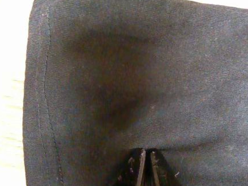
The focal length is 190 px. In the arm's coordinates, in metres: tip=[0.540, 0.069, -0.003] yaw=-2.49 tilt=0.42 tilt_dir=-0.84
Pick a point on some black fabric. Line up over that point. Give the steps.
Black fabric: at (193, 75)
Spot straight below the gripper: (146, 155)
Error right in the image ~ 0.026 m
Error up in the image ~ 0.043 m
Image right, in the arm's axes = (cos(yaw), sin(yaw)) = (cos(-2.49), sin(-2.49)) = (-0.795, -0.606)
Image up, in the arm's axes = (-sin(yaw), cos(yaw)) = (0.606, -0.795)
Move = error right * image right + error up * image up = 0.026 * (-0.795, -0.606) + 0.043 * (0.606, -0.795) = (0.005, -0.050) m
Goal = tip + move = (0.540, 0.069) + (0.005, -0.050) = (0.545, 0.019) m
Distance to move = sqrt(0.005**2 + (-0.050)**2) = 0.050 m
Already lined up (within 0.02 m)? 0.050 >= 0.02, so no
